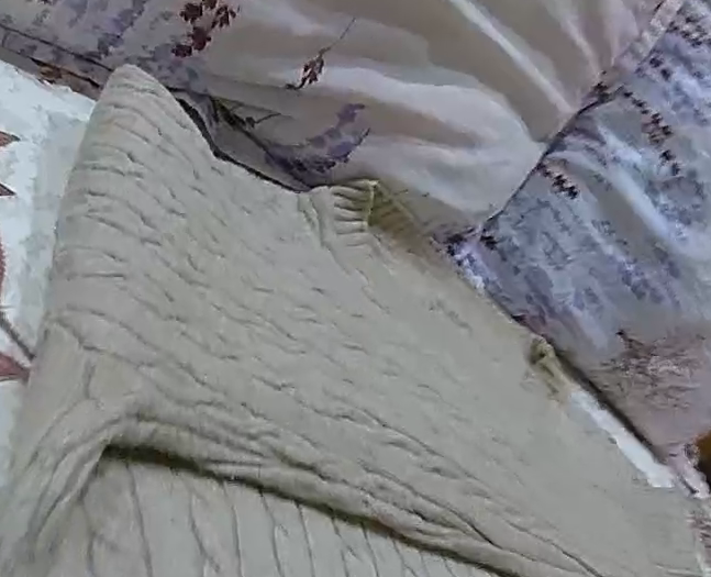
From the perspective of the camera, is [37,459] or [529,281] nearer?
[37,459]

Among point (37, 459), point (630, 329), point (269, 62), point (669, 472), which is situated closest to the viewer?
point (37, 459)

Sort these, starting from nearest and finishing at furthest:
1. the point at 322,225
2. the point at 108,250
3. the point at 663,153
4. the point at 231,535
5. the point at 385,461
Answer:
the point at 231,535 → the point at 108,250 → the point at 385,461 → the point at 322,225 → the point at 663,153

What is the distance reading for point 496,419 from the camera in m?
0.345

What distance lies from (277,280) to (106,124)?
90 millimetres

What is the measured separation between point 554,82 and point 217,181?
220 millimetres

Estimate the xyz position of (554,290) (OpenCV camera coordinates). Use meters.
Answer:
(0.143, -0.003, 0.473)

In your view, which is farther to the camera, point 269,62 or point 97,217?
point 269,62

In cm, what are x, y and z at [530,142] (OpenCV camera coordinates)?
(10.9, -9.4, 40.8)

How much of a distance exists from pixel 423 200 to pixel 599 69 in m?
0.164

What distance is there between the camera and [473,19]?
0.315 m

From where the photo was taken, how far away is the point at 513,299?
47.7cm

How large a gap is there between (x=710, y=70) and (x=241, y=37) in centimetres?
35.3

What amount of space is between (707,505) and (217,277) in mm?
736

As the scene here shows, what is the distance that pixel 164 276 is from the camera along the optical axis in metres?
0.203

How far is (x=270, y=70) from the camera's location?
0.295 metres

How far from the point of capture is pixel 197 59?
0.922ft

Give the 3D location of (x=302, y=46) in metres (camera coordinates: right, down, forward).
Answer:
(-0.020, -0.110, 0.291)

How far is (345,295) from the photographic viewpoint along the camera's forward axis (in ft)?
0.995

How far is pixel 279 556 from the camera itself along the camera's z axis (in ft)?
0.543

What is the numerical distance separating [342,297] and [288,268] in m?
0.033

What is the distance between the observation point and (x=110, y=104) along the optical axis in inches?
8.92
